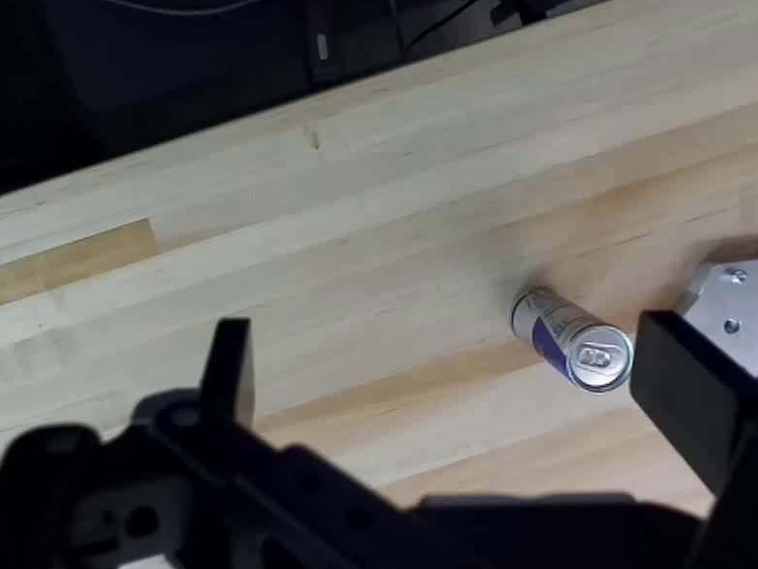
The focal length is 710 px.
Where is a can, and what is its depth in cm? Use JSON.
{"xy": [570, 339], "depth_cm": 52.3}
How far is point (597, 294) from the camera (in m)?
0.661
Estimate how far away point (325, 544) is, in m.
0.082
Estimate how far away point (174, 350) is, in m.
0.650
